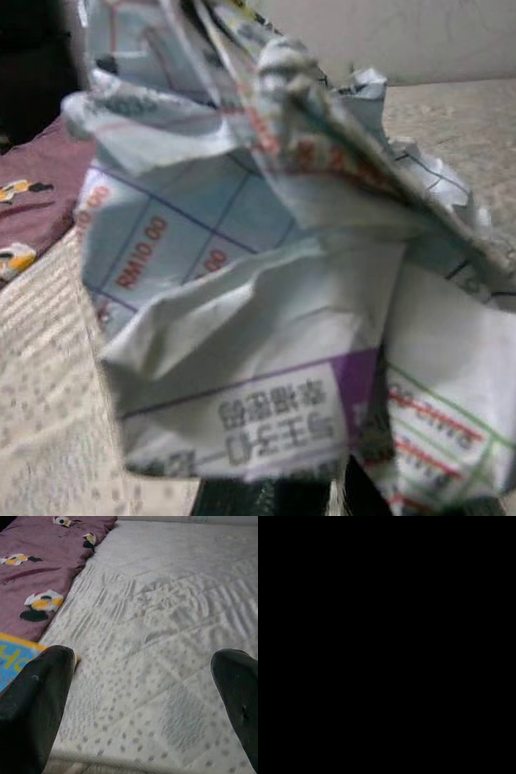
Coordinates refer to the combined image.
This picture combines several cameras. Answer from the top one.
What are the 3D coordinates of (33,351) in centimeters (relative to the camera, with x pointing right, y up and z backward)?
(-24.3, -10.2, -48.9)

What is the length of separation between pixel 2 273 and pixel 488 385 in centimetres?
69.5

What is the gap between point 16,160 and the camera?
1077 millimetres

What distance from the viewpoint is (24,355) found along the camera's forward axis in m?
0.489

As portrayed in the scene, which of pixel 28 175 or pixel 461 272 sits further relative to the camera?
pixel 28 175

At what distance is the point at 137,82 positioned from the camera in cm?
7.5

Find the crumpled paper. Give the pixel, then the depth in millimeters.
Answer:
(285, 290), 67 millimeters

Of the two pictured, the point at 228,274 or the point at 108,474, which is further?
the point at 108,474

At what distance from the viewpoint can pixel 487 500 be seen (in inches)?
2.31

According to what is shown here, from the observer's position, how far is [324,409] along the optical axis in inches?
2.43

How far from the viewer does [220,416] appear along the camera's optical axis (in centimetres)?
6.5

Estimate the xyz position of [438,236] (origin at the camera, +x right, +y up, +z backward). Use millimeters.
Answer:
(30, 4, -71)

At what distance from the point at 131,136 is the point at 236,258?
0.026 meters

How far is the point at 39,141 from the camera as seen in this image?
1.173 meters

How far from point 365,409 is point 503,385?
0.064ft

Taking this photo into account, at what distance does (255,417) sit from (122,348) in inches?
0.90

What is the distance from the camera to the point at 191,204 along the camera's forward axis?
0.071 metres

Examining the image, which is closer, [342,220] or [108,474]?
[342,220]
